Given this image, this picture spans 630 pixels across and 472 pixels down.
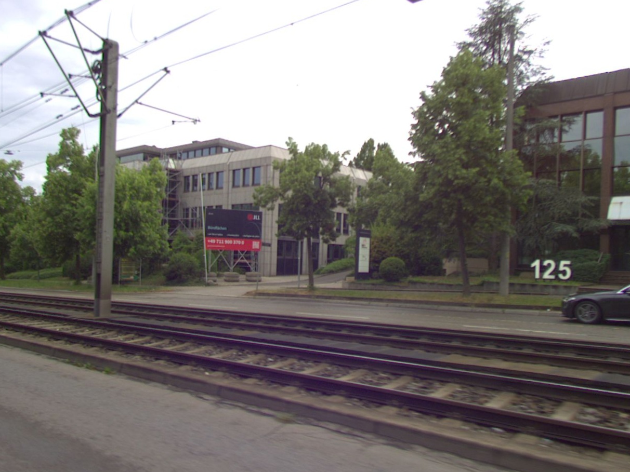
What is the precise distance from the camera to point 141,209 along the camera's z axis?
34.6m

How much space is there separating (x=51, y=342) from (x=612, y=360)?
991 centimetres

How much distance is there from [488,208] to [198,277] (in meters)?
24.0

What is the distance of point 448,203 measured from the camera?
2041 centimetres

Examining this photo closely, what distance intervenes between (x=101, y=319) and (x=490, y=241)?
24580mm

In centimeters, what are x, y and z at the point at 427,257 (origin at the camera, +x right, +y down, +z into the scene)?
(683, 130, 3229)

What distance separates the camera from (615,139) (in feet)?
97.3

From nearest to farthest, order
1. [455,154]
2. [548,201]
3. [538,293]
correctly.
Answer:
1. [455,154]
2. [538,293]
3. [548,201]

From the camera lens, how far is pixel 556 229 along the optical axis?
27.7 metres

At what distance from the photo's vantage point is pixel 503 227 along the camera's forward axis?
20.4m

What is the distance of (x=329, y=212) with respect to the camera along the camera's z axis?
87.0 ft

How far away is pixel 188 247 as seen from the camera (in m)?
47.9

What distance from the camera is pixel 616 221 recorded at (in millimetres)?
27147

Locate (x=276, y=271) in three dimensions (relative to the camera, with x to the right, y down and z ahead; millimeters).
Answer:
(-3491, 3137, 46574)

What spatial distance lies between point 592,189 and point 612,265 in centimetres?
529

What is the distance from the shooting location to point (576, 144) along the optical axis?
3091cm

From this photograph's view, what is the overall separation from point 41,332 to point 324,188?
1851 cm

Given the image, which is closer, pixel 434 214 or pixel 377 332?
pixel 377 332

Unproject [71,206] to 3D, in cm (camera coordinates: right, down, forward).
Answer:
(-1838, -217, 3833)

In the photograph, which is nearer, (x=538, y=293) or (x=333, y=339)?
(x=333, y=339)

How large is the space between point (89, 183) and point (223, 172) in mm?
14002

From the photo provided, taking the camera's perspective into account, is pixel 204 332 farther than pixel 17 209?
No

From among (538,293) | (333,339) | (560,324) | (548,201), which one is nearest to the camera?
(333,339)
